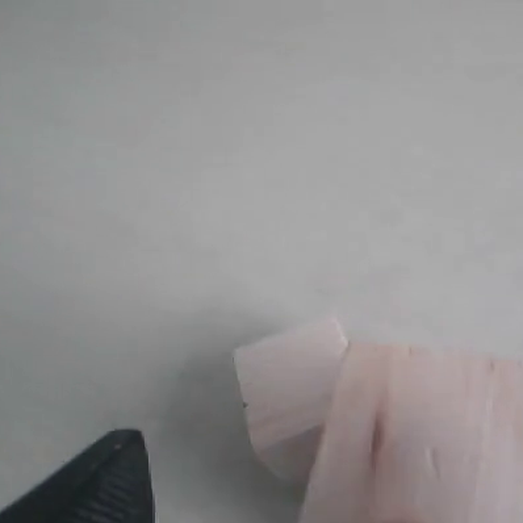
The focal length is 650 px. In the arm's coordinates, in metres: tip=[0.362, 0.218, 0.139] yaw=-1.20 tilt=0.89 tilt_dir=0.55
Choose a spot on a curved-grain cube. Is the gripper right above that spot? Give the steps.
Curved-grain cube: pixel (435, 475)
Where the gripper would land: (380, 507)
Offset right in the picture ≈ 0.013 m
Offset up in the picture ≈ 0.007 m
Picture right, in the arm's axes = (cos(yaw), sin(yaw)) = (cos(-1.20), sin(-1.20)) = (0.362, -0.932)
Picture up, in the arm's axes = (-sin(yaw), cos(yaw)) = (0.932, 0.362)
Move = offset right × picture right + offset up × picture up = 0.013 × (0.362, -0.932) + 0.007 × (0.932, 0.362) = (0.011, -0.010) m
Goal = tip + move = (0.362, 0.218) + (0.011, -0.010) = (0.373, 0.208) m
Distance to move = √(0.011² + (-0.010)²) = 0.015 m
Lined up (within 0.02 m)? 0.015 < 0.02, so yes
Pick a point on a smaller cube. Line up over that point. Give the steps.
Smaller cube: pixel (285, 388)
Where the gripper would land: (380, 507)
Offset right in the picture ≈ -0.052 m
Offset up in the picture ≈ 0.066 m
Picture right, in the arm's axes = (cos(yaw), sin(yaw)) = (cos(-1.20), sin(-1.20)) = (0.362, -0.932)
Picture up, in the arm's axes = (-sin(yaw), cos(yaw)) = (0.932, 0.362)
Move = offset right × picture right + offset up × picture up = -0.052 × (0.362, -0.932) + 0.066 × (0.932, 0.362) = (0.043, 0.072) m
Goal = tip + move = (0.362, 0.218) + (0.043, 0.072) = (0.405, 0.290) m
Distance to move = √(0.043² + 0.072²) = 0.084 m
Lined up before moving (within 0.02 m)? 0.084 ≥ 0.02, so no
